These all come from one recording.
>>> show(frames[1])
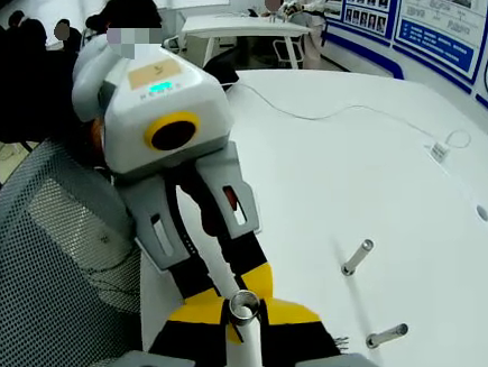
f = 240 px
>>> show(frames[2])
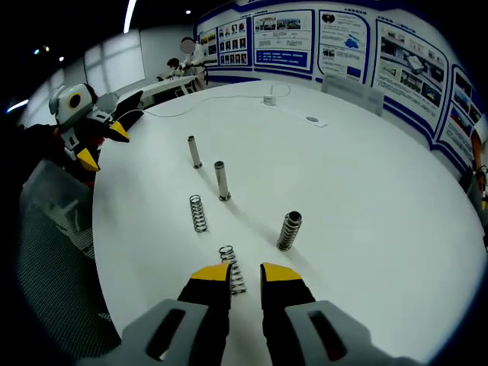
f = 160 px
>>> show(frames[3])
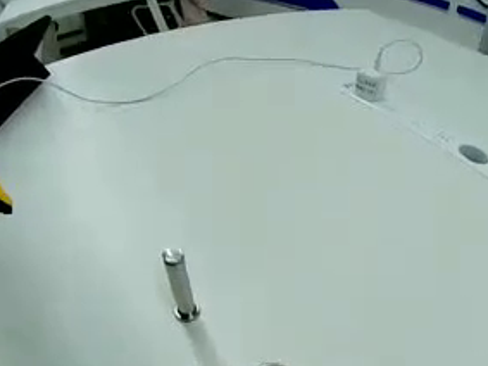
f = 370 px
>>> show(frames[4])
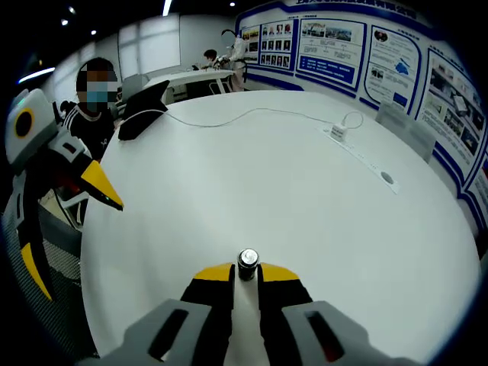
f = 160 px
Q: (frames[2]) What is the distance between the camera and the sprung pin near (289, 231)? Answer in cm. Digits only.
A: 13.5
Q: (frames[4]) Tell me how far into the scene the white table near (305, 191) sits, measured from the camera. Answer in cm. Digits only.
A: 22.9
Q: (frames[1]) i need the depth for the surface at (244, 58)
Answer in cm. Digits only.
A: 287.3
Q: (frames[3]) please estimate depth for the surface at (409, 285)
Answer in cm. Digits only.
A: 23.4
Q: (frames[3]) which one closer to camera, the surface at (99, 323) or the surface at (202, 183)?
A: surface at (99, 323)
